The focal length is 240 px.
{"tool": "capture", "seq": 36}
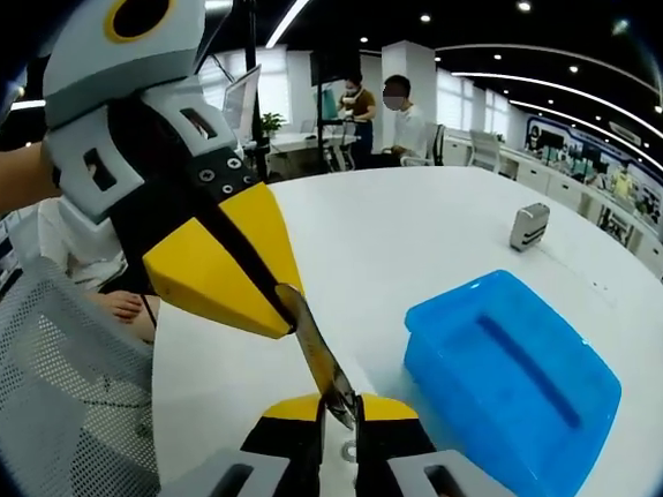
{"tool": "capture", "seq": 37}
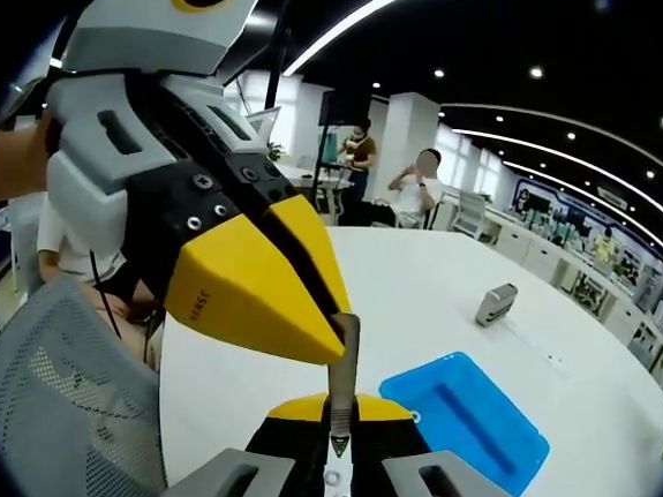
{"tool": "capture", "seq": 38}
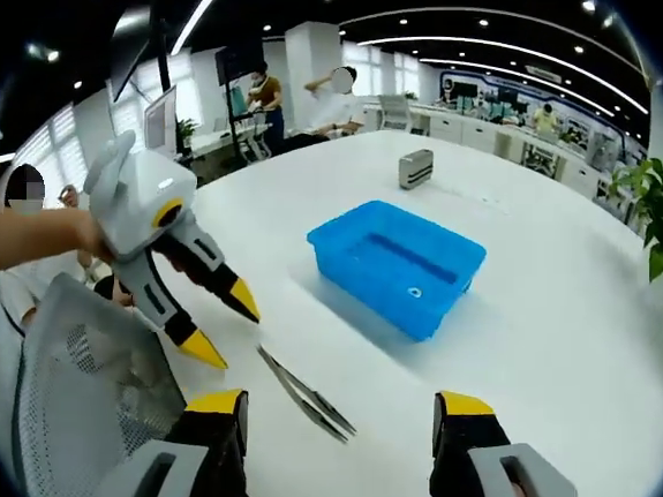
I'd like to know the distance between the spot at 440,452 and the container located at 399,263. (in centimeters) 25.0
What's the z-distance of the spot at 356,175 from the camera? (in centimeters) 56.6
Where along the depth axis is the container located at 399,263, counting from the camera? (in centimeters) 29.7
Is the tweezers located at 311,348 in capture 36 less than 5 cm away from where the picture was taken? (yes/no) No.
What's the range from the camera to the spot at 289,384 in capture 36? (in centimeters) 15.8
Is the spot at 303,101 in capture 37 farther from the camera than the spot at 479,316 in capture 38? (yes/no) Yes.
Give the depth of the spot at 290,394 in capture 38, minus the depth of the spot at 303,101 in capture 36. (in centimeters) -337.9
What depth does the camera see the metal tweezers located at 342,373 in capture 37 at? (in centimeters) 7.8
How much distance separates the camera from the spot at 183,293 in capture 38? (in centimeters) 29.0
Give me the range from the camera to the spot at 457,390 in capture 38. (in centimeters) 16.2
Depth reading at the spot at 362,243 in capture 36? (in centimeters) 33.3
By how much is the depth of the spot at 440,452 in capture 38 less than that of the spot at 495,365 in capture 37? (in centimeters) 22.0
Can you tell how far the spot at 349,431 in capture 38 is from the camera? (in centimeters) 14.8
